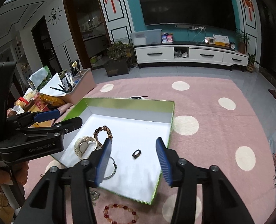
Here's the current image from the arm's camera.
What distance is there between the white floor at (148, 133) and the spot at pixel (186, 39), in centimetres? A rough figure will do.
It's about 200 cm.
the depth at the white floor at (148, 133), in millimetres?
It's about 279 mm away.
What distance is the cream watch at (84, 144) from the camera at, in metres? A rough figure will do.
0.26 m, roughly.
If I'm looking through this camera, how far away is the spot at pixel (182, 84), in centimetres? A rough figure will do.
The spot at pixel (182, 84) sits about 43 cm away.
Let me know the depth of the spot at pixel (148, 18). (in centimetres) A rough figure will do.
Roughly 140 cm.
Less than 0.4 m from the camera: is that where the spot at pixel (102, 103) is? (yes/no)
Yes.
